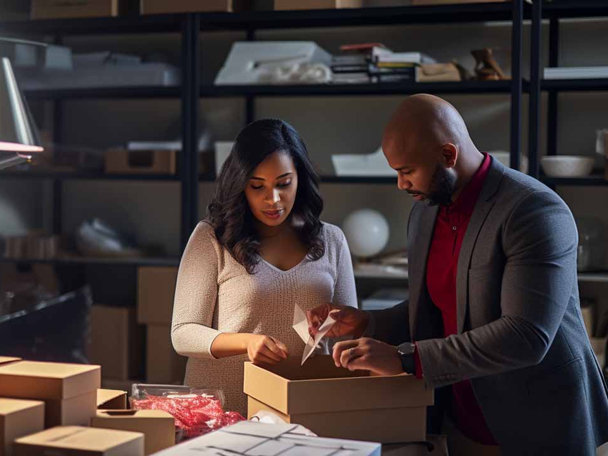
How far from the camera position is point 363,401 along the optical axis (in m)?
1.59

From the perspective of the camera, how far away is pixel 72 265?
4127 mm

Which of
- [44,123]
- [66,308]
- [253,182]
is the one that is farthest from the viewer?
[44,123]

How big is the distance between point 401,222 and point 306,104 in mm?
740

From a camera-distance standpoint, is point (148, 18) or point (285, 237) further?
point (148, 18)

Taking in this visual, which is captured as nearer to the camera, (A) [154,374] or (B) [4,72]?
(B) [4,72]

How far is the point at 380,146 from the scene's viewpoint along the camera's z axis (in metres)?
3.99

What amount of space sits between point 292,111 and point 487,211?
235 centimetres

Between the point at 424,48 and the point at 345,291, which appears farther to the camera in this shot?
the point at 424,48

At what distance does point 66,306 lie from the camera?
3.41 m

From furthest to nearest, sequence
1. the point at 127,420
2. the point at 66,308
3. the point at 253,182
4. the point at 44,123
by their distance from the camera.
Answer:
the point at 44,123 > the point at 66,308 > the point at 253,182 > the point at 127,420

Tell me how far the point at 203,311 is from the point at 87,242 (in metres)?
1.90

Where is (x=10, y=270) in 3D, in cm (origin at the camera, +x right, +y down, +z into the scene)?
(-141, 21, 393)

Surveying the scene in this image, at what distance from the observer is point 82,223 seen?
4.12 metres

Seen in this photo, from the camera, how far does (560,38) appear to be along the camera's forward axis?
372 centimetres

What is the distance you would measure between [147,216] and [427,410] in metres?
2.55

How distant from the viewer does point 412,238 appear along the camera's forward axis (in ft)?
6.78

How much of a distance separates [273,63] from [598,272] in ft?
5.32

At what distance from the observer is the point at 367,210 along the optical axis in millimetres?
3698

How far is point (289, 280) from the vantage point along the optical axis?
85.4 inches

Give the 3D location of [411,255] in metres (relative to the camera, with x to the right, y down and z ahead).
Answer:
(0.27, 0.07, 2.05)

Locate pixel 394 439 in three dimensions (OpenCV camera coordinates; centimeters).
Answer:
(18, 41, 162)

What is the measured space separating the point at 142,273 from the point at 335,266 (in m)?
1.64
